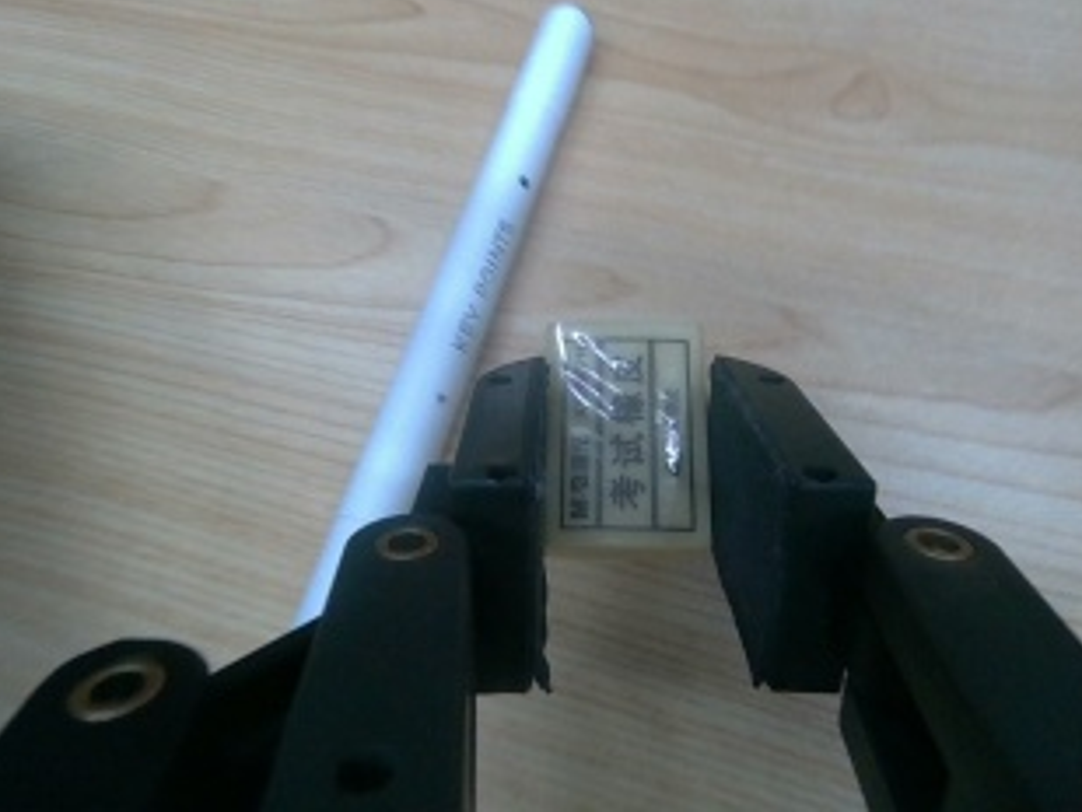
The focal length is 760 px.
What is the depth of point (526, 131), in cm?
15.3
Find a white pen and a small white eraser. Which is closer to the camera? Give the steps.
White pen: at (442, 355), depth ≈ 13.5 cm
Small white eraser: at (628, 414), depth ≈ 11.0 cm
Depths: 11.0 < 13.5
Closer: small white eraser
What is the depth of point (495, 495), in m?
0.077
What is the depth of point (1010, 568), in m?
0.068
